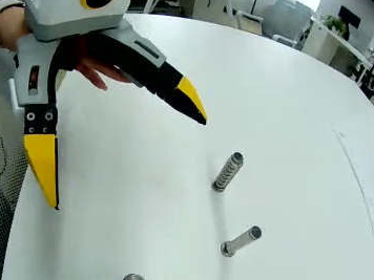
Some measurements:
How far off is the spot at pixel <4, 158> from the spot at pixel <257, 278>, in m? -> ~0.350m
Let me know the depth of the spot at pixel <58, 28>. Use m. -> The depth is 0.129m.
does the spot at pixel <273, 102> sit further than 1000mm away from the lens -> no
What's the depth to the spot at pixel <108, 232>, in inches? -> 7.6in from the camera.
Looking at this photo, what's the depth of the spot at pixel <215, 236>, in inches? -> It's about 8.6in away.
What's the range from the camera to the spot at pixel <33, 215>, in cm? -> It's 18.0cm away.
